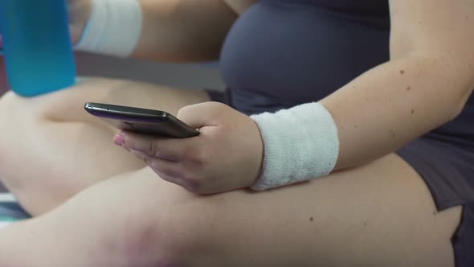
Measured from the camera, the white terry wristband at [296, 145] is 76 cm away.
The 3D distance between the spot at [282, 194] and the spot at [242, 135] comes to 9 cm.
In camera coordinates, the black smartphone at [141, 121] has a depth of 67 cm.
Judging by eye, the spot at [282, 194] is 80 cm from the camera.
Relative to the camera, the spot at [75, 222] sits at a depth of 86 cm.
Measured point to point, the black smartphone at [141, 121] and the white terry wristband at [296, 145] are 18 cm apart.
In the real scene, the spot at [329, 137] and the spot at [75, 222] are separated by 32 cm, point to point.
